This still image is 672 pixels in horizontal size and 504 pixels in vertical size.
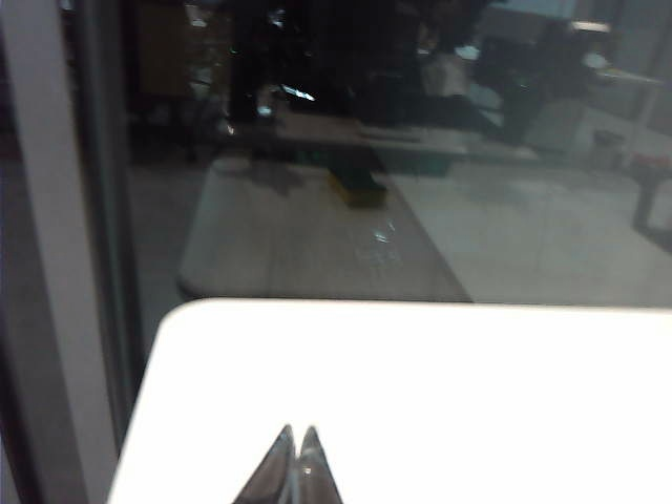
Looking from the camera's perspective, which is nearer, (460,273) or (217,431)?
(217,431)

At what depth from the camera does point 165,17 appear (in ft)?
1.141

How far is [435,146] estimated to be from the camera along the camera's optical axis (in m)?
0.430

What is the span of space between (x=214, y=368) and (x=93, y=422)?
150mm

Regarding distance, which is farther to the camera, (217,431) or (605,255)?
(605,255)

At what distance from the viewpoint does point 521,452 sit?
356 mm

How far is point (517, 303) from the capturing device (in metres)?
0.544

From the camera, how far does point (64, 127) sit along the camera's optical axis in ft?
1.083

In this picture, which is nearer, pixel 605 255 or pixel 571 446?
pixel 571 446

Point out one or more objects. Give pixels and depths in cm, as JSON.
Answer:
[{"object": "table", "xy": [420, 390], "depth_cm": 40.0}]

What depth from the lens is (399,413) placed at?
37.4cm

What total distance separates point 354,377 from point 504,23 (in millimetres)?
312

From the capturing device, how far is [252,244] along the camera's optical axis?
0.455 metres

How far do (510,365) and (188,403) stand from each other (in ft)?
0.934

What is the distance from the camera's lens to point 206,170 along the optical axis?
1.351 feet

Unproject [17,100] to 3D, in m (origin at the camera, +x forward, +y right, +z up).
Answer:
(0.318, -0.219, 0.102)

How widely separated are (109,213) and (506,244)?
1.238 ft

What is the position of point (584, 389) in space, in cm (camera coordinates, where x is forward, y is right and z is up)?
(42.8, 21.4, -12.1)
